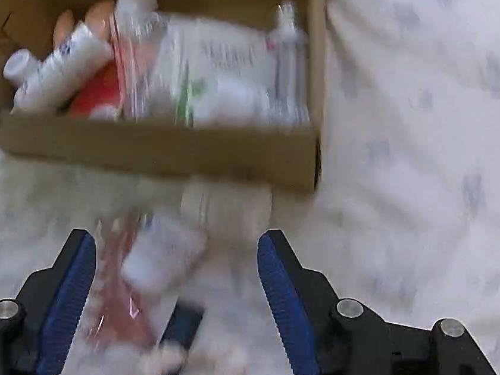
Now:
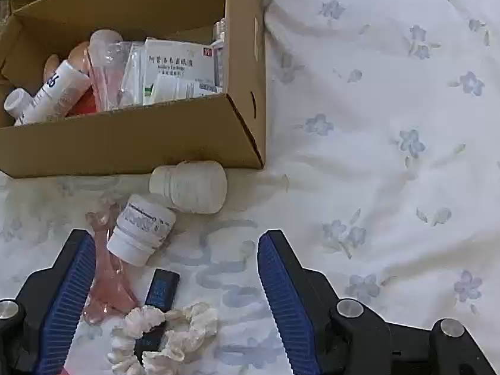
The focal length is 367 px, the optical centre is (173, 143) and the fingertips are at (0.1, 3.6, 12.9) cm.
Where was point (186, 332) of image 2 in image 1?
out of view
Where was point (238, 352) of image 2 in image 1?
out of view
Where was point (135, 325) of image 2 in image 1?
[152, 366]
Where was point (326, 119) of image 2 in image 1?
[389, 150]
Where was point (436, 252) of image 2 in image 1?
[478, 318]
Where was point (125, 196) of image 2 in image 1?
[146, 205]
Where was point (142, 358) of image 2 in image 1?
out of view
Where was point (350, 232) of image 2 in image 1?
[401, 286]
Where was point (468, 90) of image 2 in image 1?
out of view
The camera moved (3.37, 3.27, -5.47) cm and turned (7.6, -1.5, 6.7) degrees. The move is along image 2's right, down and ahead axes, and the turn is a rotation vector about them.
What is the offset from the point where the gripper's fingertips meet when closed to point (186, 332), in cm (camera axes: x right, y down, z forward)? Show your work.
Match in image 1: out of view, so can't triangulate
Depth ~ 22.2 cm
Right of the camera ~ 0.9 cm
Down from the camera ~ 12.6 cm
Offset = (right, down, depth) - fingertips = (0.9, 12.6, 22.2) - (0.1, 3.6, 12.9) = (0.8, 9.0, 9.3) cm
Between the fingers? no
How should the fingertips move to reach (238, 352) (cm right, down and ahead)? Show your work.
Match in image 1: out of view, so can't triangulate
Depth ~ 20.5 cm
Right of the camera ~ 4.2 cm
Down from the camera ~ 13.3 cm
Offset = (right, down, depth) - fingertips = (4.2, 13.3, 20.5) - (0.1, 3.6, 12.9) = (4.1, 9.7, 7.6) cm
Between the fingers? no
